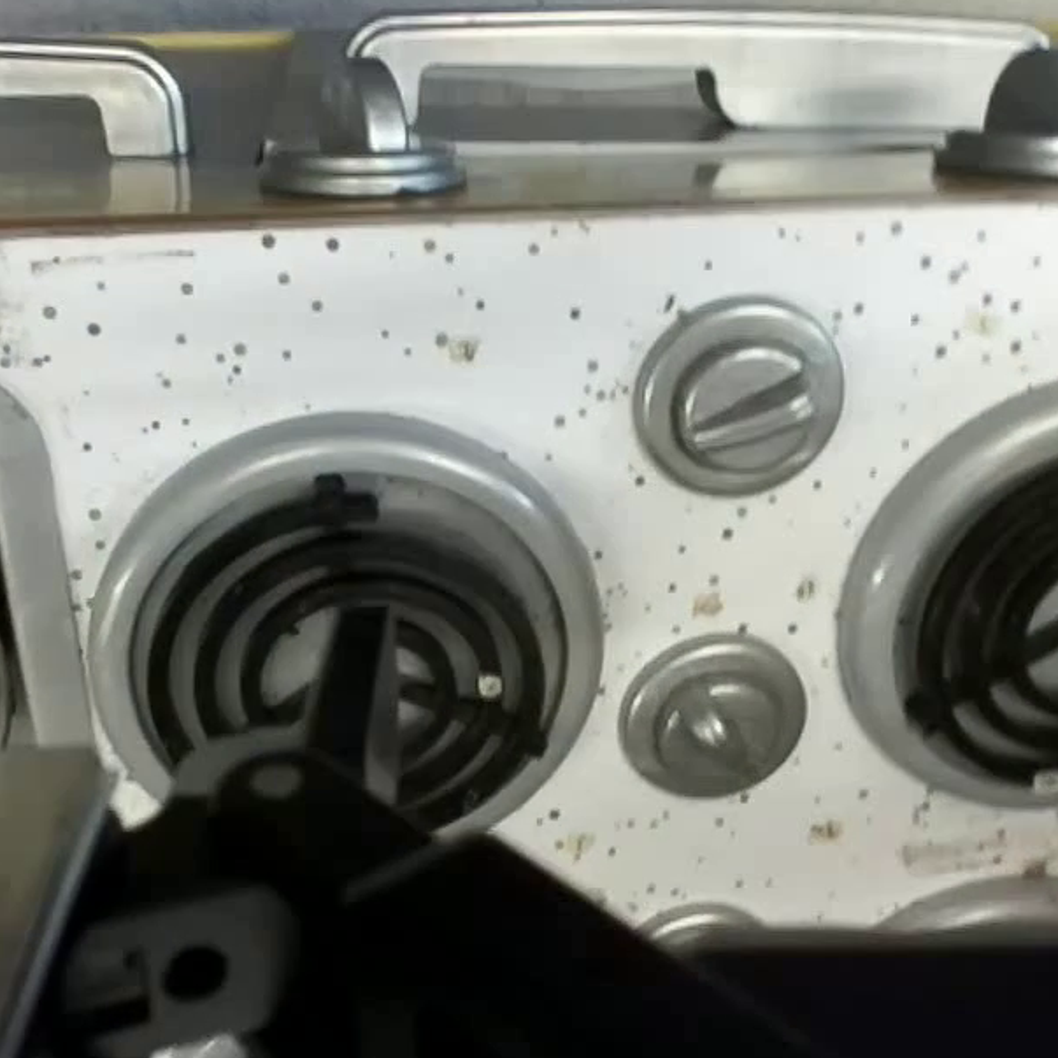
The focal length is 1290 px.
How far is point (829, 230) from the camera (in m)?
0.301
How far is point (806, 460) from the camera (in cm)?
32.0
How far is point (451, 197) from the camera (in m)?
0.303
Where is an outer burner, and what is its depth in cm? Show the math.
Pixel: (339, 509)
Endpoints: (102, 587), (599, 641)
Size in the image = √((599 - 102)² + (641 - 587)²) = 500 px
True size ≈ 12.2 cm
Depth = focal length · true size / size in the image = 1290 · 12.2 / 500 = 31.5 cm
